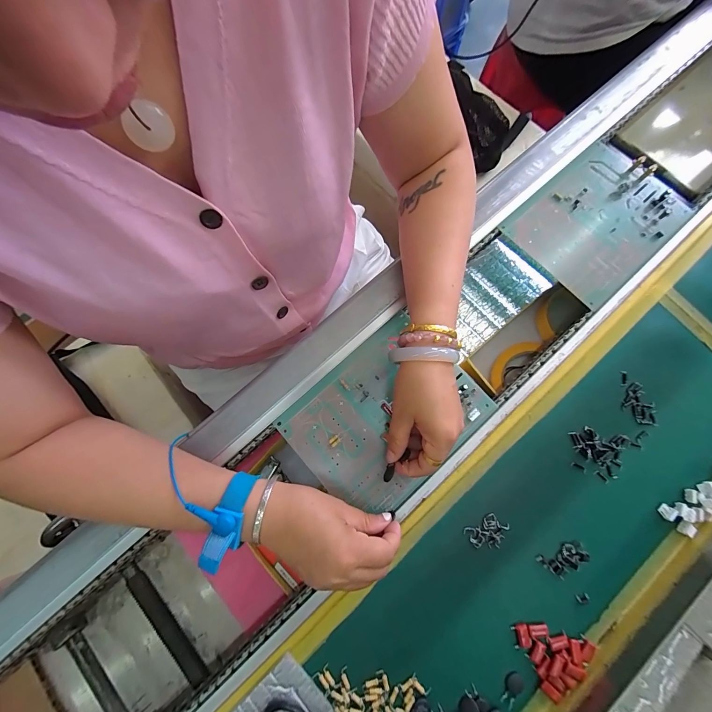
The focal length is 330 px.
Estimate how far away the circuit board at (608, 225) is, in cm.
39.9
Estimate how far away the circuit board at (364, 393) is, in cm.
34.5
